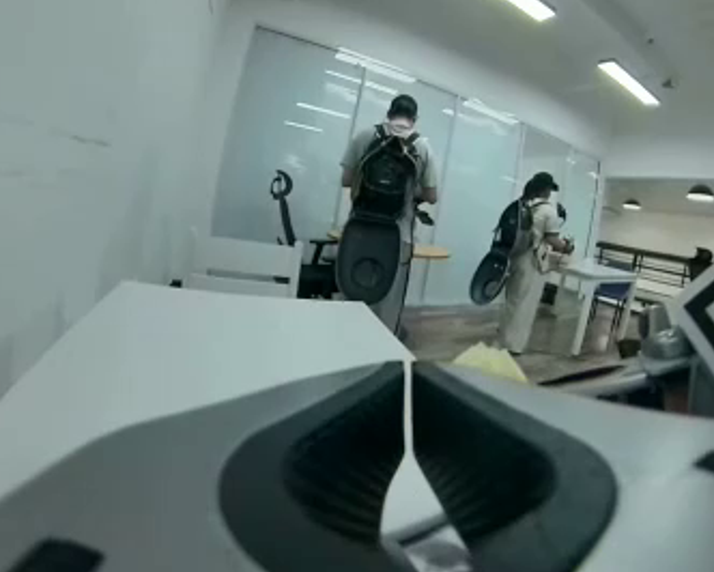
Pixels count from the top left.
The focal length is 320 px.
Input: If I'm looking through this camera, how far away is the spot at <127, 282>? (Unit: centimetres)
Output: Estimated at 69cm.
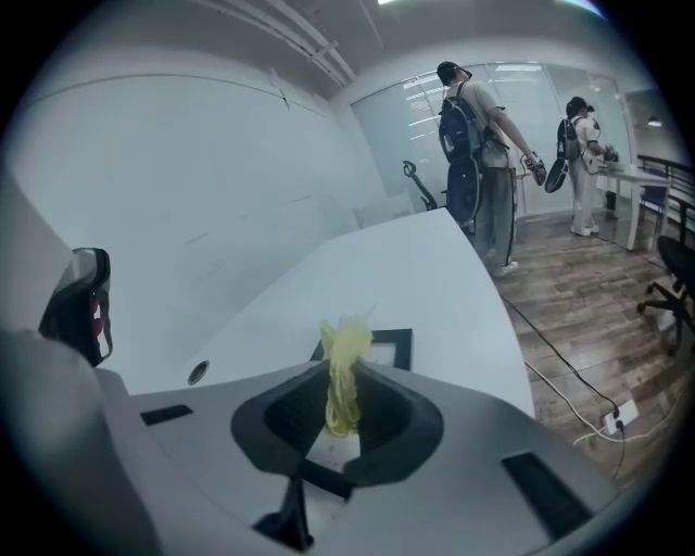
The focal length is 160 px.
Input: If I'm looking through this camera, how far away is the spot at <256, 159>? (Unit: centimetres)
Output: Estimated at 79cm.
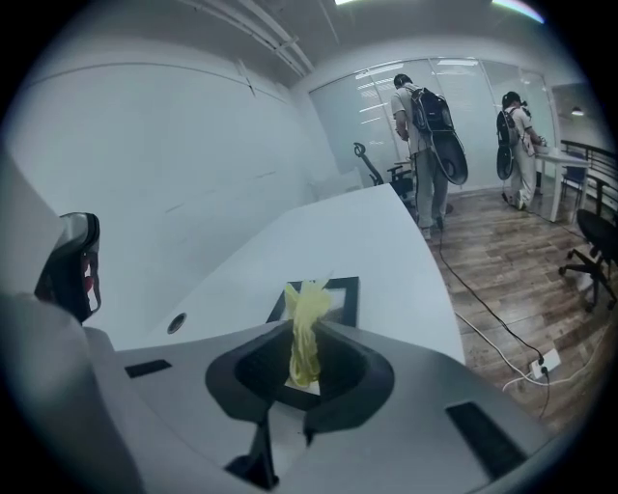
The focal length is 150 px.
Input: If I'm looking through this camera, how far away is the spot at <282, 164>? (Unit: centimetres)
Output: Estimated at 132cm.
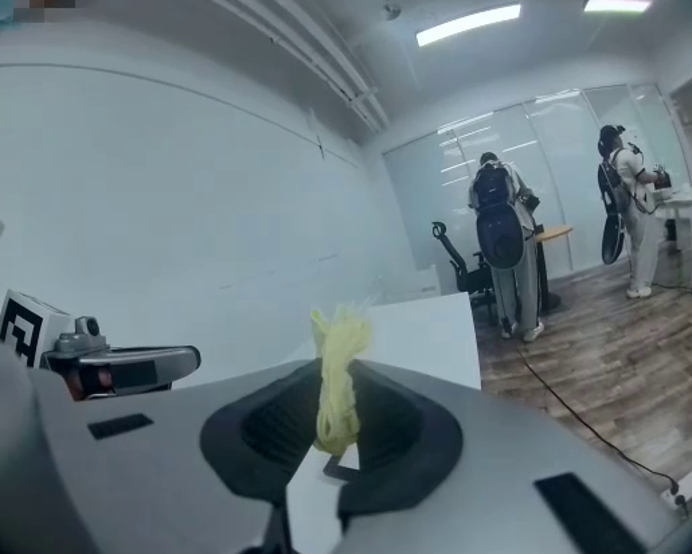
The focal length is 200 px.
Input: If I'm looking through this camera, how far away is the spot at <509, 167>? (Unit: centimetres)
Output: Estimated at 112cm.
